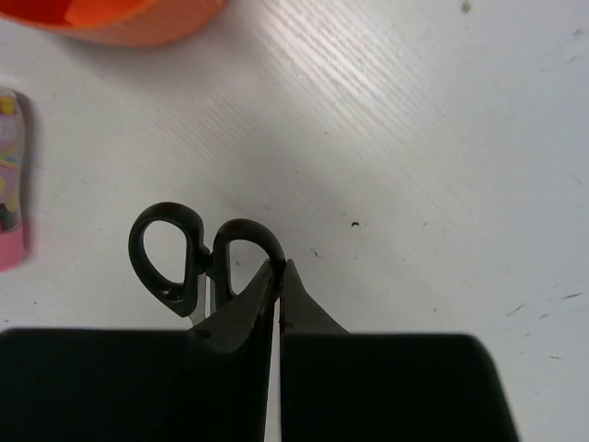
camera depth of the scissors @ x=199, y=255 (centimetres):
14
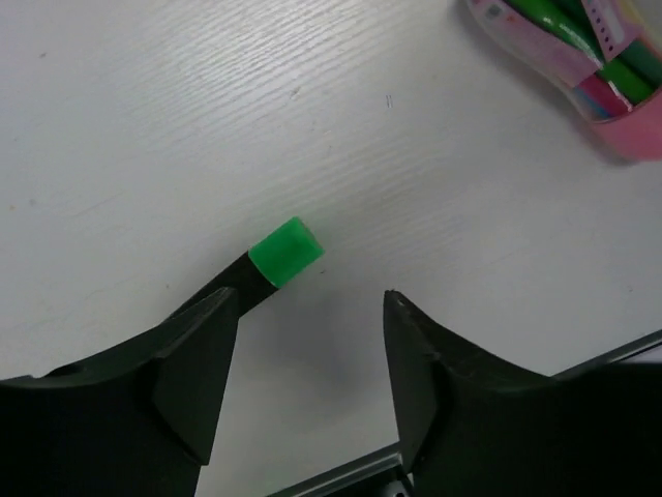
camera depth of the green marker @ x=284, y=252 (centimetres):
22
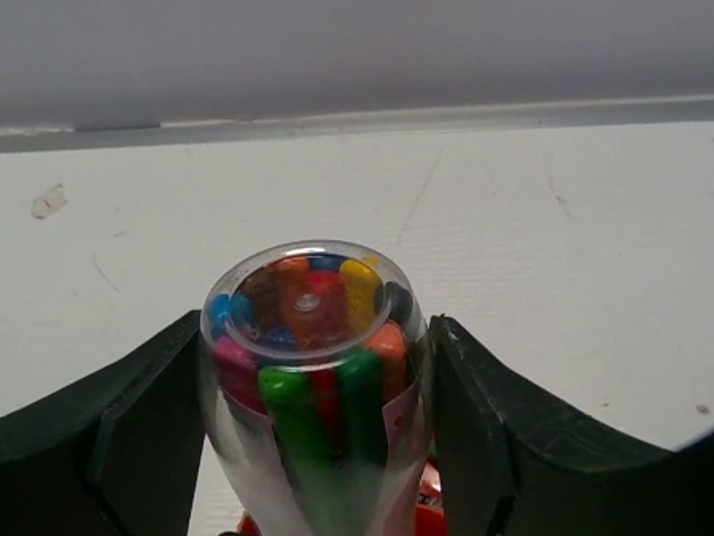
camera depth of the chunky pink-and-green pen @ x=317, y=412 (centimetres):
11
